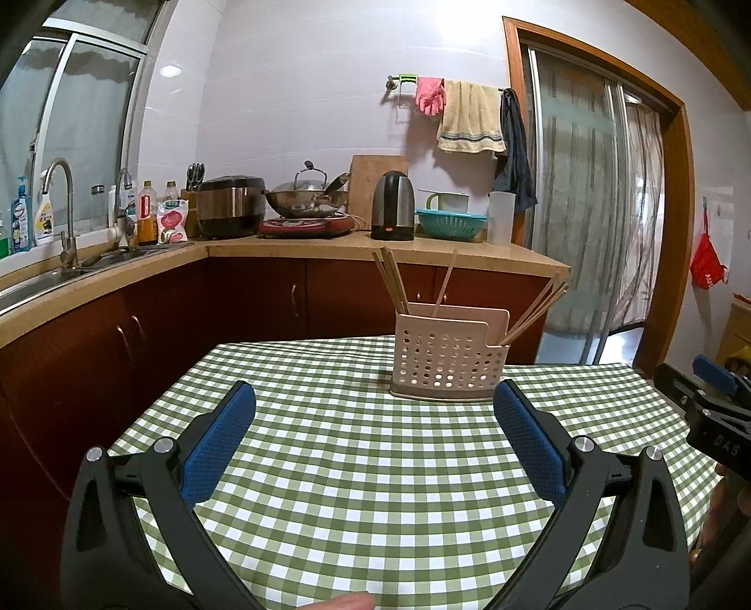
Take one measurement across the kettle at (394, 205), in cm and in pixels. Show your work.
True size ≈ 14.3 cm
Edges: (372, 204), (415, 206)
Size in pixels = √((415 − 372)² + (206 − 204)²) = 43 px
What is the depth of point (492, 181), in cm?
117.7
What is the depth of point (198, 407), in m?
0.382
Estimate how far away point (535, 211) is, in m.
1.270
